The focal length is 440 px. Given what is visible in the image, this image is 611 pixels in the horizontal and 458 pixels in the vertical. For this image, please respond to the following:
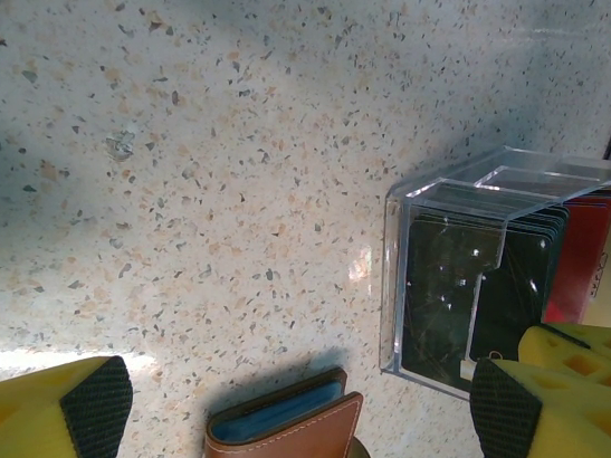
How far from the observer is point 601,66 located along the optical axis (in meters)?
0.287

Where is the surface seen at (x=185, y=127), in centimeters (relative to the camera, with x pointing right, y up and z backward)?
(-3.5, 2.9, -12.4)

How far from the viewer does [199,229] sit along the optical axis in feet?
0.453

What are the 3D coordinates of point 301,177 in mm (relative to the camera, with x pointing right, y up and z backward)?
(-2, 19, -157)

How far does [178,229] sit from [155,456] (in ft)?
0.291

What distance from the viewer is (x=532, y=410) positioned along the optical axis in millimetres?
73

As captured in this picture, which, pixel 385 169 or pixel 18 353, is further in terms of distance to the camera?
pixel 385 169

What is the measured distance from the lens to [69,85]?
0.334 ft

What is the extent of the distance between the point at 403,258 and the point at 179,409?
0.113 metres

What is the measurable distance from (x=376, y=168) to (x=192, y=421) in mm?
124

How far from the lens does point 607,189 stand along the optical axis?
0.196m

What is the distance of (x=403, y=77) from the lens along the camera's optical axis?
173 mm

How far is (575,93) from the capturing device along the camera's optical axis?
277mm

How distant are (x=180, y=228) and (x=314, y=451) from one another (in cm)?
11.9

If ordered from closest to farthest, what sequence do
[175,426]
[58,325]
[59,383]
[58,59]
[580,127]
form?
[59,383] → [58,59] → [58,325] → [175,426] → [580,127]

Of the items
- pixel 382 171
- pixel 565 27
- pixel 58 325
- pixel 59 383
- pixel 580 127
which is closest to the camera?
pixel 59 383

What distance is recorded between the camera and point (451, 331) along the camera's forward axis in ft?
0.653

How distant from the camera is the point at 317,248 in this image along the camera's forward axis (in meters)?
0.175

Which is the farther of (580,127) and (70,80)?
(580,127)

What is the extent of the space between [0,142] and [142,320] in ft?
0.214

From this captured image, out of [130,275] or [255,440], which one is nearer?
[130,275]

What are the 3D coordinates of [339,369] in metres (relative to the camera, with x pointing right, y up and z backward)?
(0.016, -0.068, -0.212)

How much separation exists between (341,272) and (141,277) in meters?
0.088
